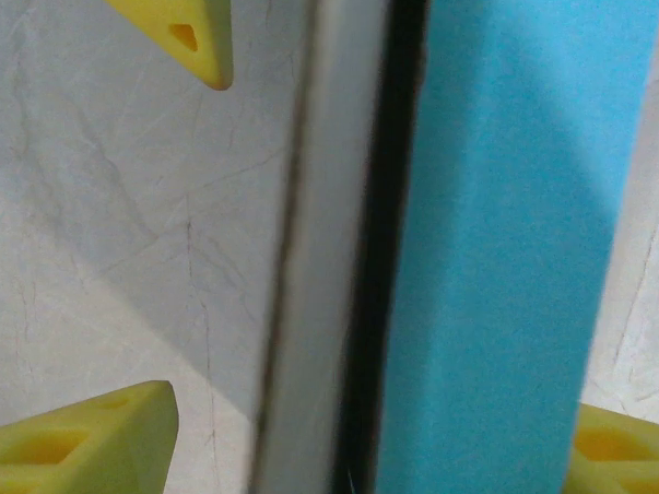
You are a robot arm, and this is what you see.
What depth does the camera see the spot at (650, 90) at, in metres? 0.164
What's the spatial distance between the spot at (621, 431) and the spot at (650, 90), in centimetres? 14.9
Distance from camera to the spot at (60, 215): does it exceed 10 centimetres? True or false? true
